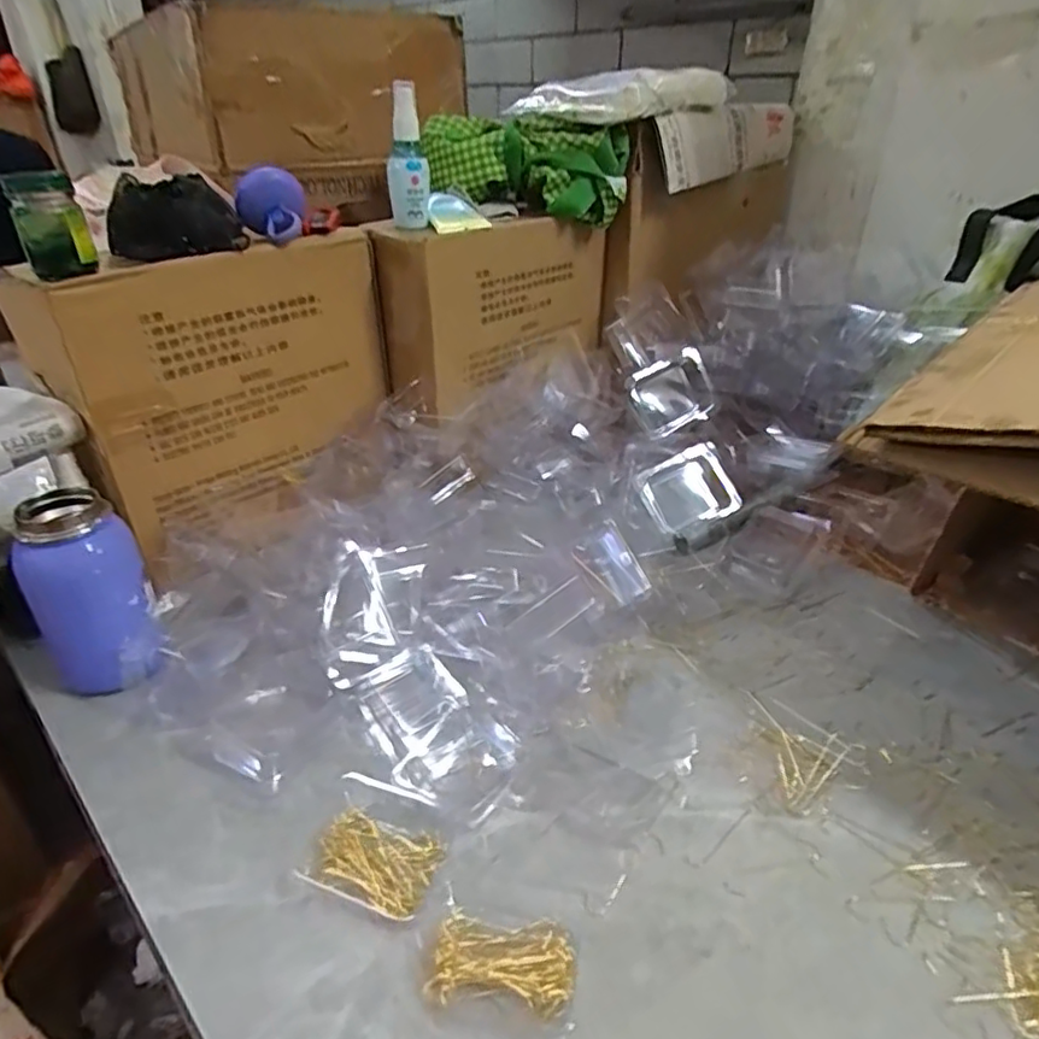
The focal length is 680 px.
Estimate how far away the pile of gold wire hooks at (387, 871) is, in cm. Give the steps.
Edge pixels: (322, 834), (428, 886)
Real span ≈ 6.7 cm
Apparent span = √((428 − 322)² + (886 − 834)²) = 118 px
Depth = focal length × real span / apparent span = 680 × 6.7 / 118 = 38.6 cm
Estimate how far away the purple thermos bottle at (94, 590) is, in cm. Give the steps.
Edge pixels: (45, 492), (128, 687)
Real span ≈ 15.2 cm
Apparent span = √((128 − 45)² + (687 − 492)²) = 212 px
Depth = focal length × real span / apparent span = 680 × 15.2 / 212 = 48.8 cm
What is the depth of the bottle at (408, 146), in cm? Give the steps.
Edge pixels: (408, 80), (408, 230)
Real span ≈ 14.1 cm
Apparent span = 230 − 80 = 150 px
Depth = focal length × real span / apparent span = 680 × 14.1 / 150 = 63.9 cm
